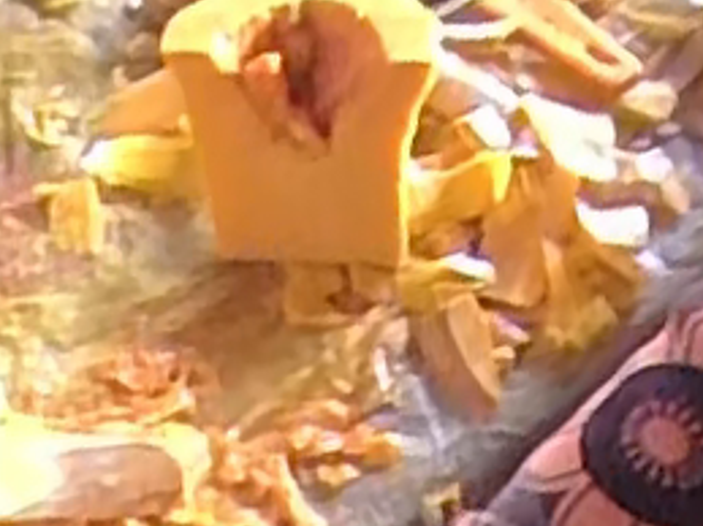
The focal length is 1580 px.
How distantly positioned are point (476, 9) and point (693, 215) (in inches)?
5.27

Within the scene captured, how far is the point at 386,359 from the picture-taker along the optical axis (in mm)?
604

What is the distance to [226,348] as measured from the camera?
61.0cm

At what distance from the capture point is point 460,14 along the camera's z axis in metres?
0.69

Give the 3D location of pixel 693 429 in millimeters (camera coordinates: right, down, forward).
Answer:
(65, 32, 309)

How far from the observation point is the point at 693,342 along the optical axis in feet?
1.06

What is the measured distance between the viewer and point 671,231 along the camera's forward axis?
631 mm

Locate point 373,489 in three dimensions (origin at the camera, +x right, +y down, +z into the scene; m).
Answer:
(0.007, 0.082, 0.573)

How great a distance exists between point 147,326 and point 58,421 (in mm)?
63

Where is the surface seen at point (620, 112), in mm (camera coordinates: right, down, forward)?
(111, -63, 665)

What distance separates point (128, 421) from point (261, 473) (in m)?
0.05

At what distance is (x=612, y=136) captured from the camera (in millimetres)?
658

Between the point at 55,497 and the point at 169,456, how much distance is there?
1.72 inches

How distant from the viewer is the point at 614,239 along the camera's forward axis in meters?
0.63

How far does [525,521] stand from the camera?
12.54 inches

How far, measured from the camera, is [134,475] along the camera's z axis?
55.7 cm

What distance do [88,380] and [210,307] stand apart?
0.190 ft
